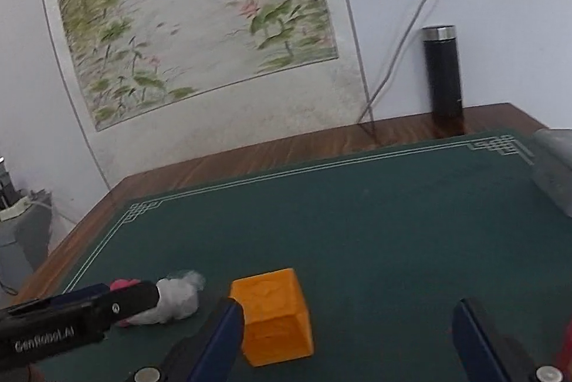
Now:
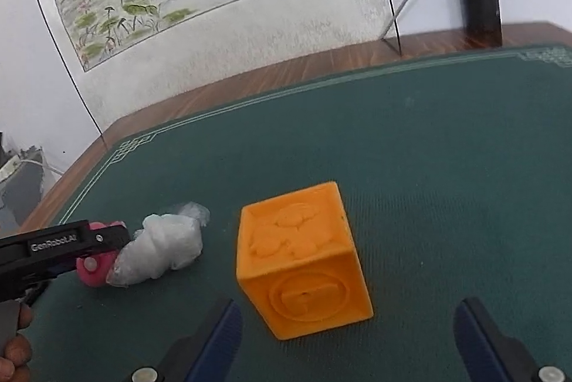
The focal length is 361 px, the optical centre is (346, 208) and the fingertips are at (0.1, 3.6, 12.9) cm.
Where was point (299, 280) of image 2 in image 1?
[265, 329]
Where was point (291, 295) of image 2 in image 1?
[260, 337]
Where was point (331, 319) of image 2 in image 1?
[286, 354]
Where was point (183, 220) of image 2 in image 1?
[186, 285]
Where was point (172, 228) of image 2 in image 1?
[177, 290]
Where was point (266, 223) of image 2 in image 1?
[247, 292]
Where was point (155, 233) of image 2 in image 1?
[164, 293]
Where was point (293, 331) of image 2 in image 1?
[263, 360]
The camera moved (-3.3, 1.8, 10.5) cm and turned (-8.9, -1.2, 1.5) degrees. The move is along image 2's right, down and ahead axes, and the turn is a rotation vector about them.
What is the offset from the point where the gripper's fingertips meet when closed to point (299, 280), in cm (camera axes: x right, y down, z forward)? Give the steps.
Match in image 1: (265, 329)
Lens distortion: too large to triangulate
Depth by eye ≈ 15.9 cm
Right of the camera = (x - centre x) * depth / focal length = (299 - 346) * 15.9 / 361 = -2.1 cm
Down from the camera = (y - centre y) * depth / focal length = (280 - 208) * 15.9 / 361 = 3.2 cm
From the fingertips = (right, down, depth) - fingertips = (-2.1, 3.2, 15.9) - (0.1, 3.6, 12.9) = (-2.2, -0.4, 3.0) cm
Between the fingers? no
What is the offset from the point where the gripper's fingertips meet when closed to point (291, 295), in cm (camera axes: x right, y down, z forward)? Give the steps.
Match in image 1: (260, 337)
Lens distortion: too large to triangulate
Depth by eye ≈ 16.3 cm
Right of the camera ≈ -2.6 cm
Down from the camera ≈ 4.1 cm
From the fingertips = (right, down, depth) - fingertips = (-2.6, 4.1, 16.3) - (0.1, 3.6, 12.9) = (-2.7, 0.5, 3.4) cm
Between the fingers? no
